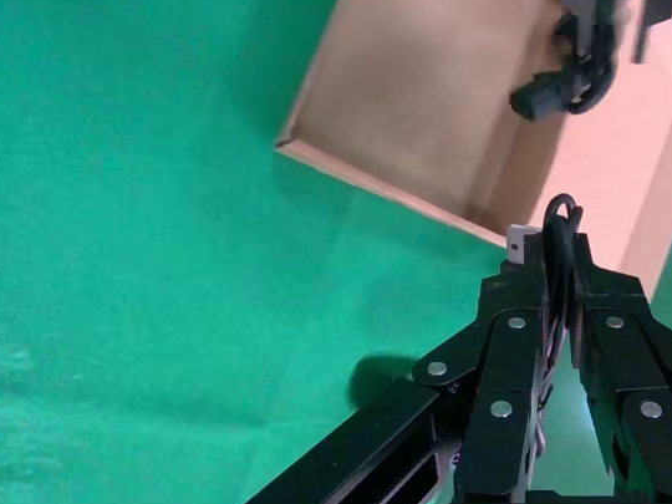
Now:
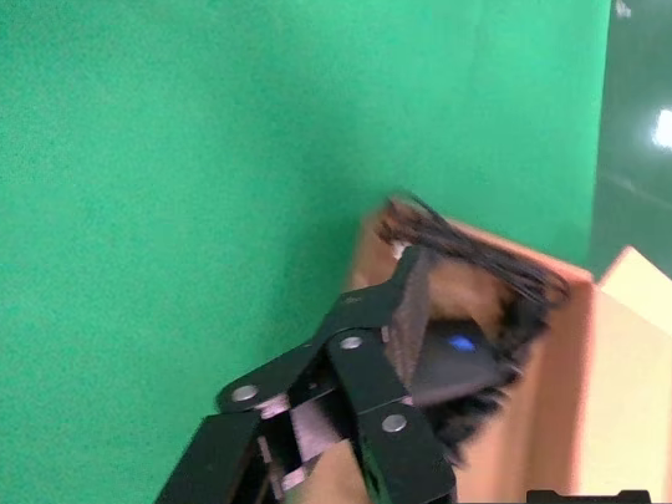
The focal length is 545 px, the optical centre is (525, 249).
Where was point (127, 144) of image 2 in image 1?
out of view
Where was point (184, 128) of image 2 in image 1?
out of view
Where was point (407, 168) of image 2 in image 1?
out of view
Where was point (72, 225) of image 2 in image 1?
out of view
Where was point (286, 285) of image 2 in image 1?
out of view
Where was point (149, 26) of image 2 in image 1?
out of view
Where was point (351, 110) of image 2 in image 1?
out of view
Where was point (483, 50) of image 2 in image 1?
out of view
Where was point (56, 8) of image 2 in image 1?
out of view
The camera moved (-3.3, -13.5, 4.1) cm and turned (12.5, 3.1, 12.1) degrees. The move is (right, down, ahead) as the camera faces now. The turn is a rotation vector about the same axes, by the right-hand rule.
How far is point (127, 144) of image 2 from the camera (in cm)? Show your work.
Match in image 1: out of view, so can't triangulate
Depth ≈ 32.3 cm
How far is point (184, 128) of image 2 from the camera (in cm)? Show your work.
Match in image 1: out of view, so can't triangulate
Depth ≈ 34.2 cm
